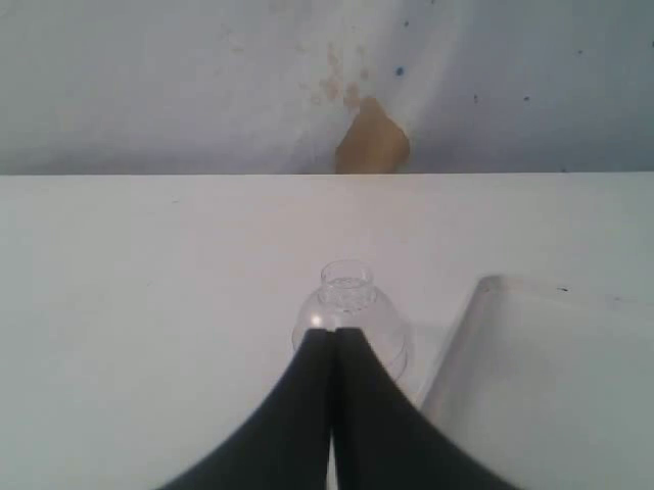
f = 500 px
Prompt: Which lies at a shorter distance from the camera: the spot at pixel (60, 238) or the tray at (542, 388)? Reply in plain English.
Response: Pretty sure it's the tray at (542, 388).

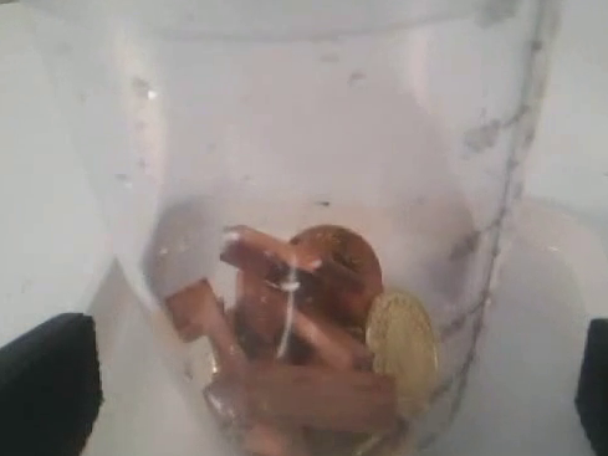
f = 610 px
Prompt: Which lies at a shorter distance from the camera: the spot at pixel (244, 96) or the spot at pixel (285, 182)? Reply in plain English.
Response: Pretty sure it's the spot at pixel (285, 182).

